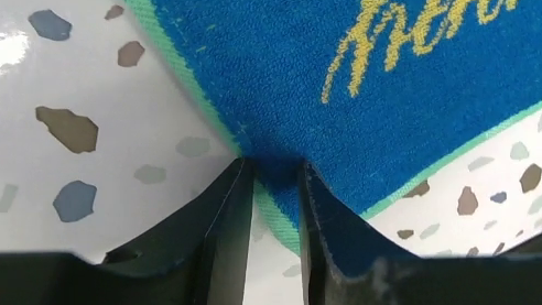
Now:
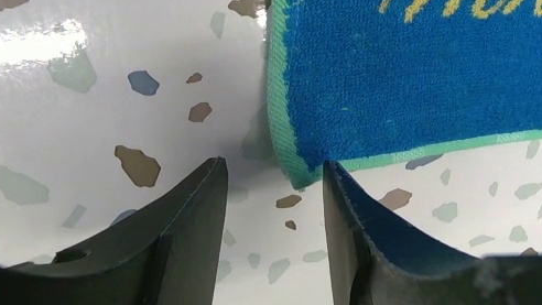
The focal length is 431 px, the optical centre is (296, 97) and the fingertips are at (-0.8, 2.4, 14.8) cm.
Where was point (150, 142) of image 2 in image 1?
[77, 99]
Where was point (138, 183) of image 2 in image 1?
[74, 149]
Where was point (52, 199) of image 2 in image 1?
out of view
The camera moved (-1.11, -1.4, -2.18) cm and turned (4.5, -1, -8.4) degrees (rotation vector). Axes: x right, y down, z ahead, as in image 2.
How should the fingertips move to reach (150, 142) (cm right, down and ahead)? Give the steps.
Match in image 1: (77, 99)
Lens distortion: small
Without the rotation = (77, 99) rotated by (-4.5, 1, 8.4) degrees = (86, 101)
Shift in x = 86 − 150 = -64 px
Pixels from centre = 86 − 296 = -210 px
Depth = (focal length × move right − pixels from centre × move ahead) ÷ shift = (431 × (-1.11) − (-210) × (-2.18)) ÷ (-64) = (-478.41 − 457.8) ÷ (-64) = -936.21 ÷ (-64) = 14.6 cm
Right of the camera = (x − centre x) × depth ÷ focal length = (150 − 296) × 14.6 ÷ 431 = -4.9 cm
Down from the camera = (y − centre y) × depth ÷ focal length = (142 − 97) × 14.6 ÷ 431 = 1.5 cm
Offset = (right, down, depth) − fingertips = (-4.9, 1.5, 14.6) − (-0.8, 2.4, 14.8) = (-4.1, -0.9, -0.2) cm
Is that point where the fingertips would close? maybe
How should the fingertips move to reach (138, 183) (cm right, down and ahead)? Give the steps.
Match in image 1: (74, 149)
Lens distortion: small
Without the rotation = (74, 149) rotated by (-4.5, 1, 8.4) degrees = (74, 150)
Shift in x = 74 − 138 = -64 px
Pixels from centre = 74 − 296 = -222 px
Depth = (focal length × move right − pixels from centre × move ahead) ÷ shift = (431 × (-1.11) − (-222) × (-2.18)) ÷ (-64) = (-478.41 − 483.96) ÷ (-64) = -962.37 ÷ (-64) = 15.0 cm
Right of the camera = (x − centre x) × depth ÷ focal length = (138 − 296) × 15.0 ÷ 431 = -5.5 cm
Down from the camera = (y − centre y) × depth ÷ focal length = (183 − 97) × 15.0 ÷ 431 = 3.0 cm
Offset = (right, down, depth) − fingertips = (-5.5, 3.0, 15.0) − (-0.8, 2.4, 14.8) = (-4.7, 0.6, 0.2) cm
Is that point where the fingertips would close? maybe
